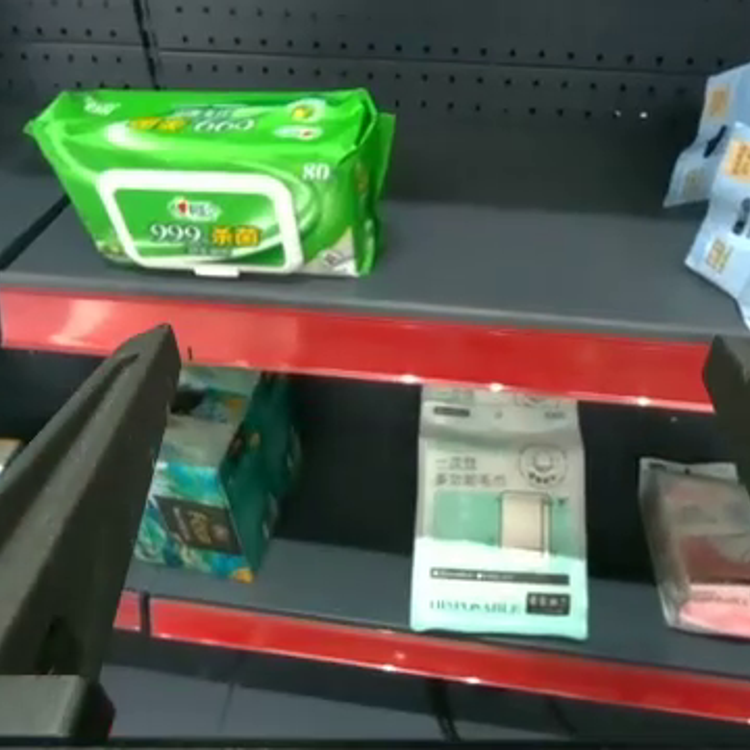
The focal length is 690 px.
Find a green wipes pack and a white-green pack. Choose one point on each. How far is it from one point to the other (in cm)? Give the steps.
Green wipes pack: pixel (221, 184), depth: about 37.8 cm
White-green pack: pixel (501, 523), depth: about 67.6 cm
Gap in the image plane: about 31.6 cm
Depth gap = 67.6 - 37.8 = 29.8 cm
Distance = sqrt(gap in the image plane^2 + depth gap^2) = sqrt(31.6^2 + 29.8^2) = 43.4 cm
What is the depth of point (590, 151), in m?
0.574
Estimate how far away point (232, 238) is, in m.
0.406
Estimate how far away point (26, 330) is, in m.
0.438
